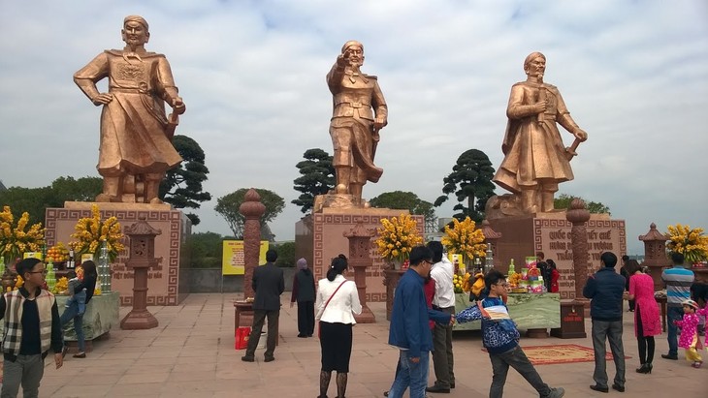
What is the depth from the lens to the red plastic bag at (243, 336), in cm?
721.5
